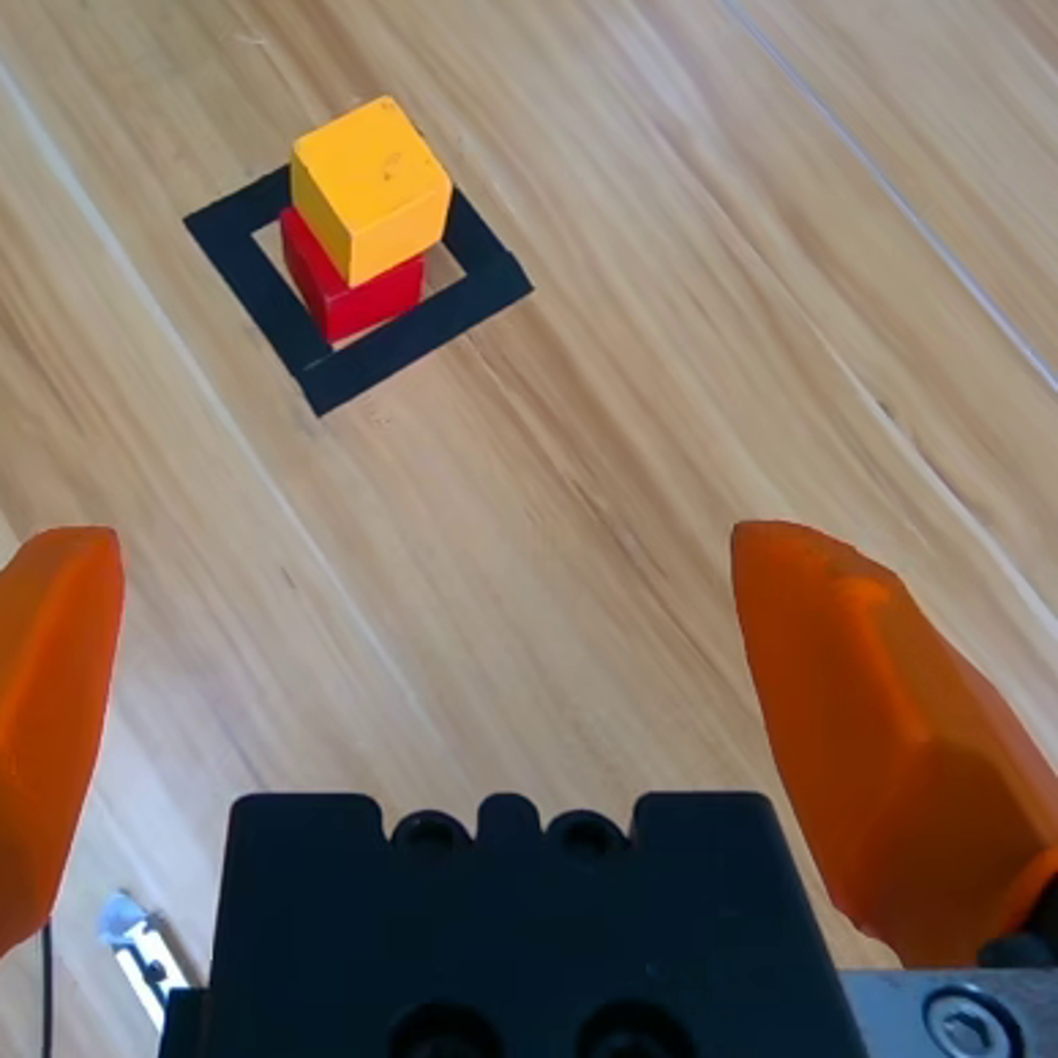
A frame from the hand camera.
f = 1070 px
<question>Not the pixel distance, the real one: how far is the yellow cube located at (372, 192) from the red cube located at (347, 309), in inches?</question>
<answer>2.3 in</answer>
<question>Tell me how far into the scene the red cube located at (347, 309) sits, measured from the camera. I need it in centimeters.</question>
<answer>39.9 cm</answer>
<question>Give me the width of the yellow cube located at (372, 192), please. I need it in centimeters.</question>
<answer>4.8 cm</answer>
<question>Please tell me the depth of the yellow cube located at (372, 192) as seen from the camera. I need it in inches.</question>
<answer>13.8 in</answer>
